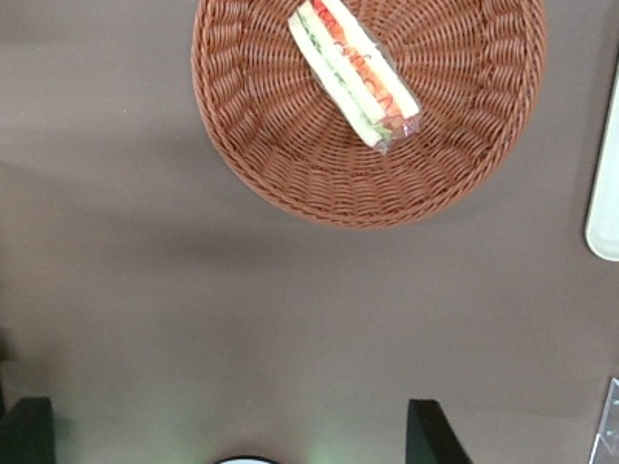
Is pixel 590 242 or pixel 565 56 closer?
pixel 565 56

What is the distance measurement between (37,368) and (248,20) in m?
0.464

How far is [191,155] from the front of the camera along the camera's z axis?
1.928 ft

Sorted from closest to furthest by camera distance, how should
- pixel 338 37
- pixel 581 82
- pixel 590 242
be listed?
pixel 338 37
pixel 581 82
pixel 590 242

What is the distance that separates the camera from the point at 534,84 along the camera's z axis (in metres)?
0.500

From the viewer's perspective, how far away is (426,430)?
0.429 feet

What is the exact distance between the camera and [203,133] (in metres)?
0.579

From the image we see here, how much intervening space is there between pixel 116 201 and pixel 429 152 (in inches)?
12.44

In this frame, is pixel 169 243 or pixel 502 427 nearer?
pixel 169 243

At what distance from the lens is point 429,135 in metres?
0.563

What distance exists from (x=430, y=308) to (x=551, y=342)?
13.6 centimetres

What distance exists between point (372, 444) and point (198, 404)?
0.209 meters

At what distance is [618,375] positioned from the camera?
2.202 ft

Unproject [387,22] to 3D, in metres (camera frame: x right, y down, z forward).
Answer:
(0.067, -0.181, 0.516)

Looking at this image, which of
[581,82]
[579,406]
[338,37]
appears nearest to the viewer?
[338,37]

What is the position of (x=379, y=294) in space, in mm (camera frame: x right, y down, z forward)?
(73, 66, 642)

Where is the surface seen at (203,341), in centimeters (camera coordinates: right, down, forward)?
(-11.9, 12.1, 66.8)

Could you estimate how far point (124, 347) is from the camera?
67.3 centimetres

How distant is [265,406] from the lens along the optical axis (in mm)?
699

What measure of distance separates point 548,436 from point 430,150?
1.232 feet

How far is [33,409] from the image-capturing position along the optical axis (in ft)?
0.447

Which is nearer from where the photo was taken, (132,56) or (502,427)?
(132,56)

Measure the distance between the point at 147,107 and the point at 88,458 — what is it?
449mm
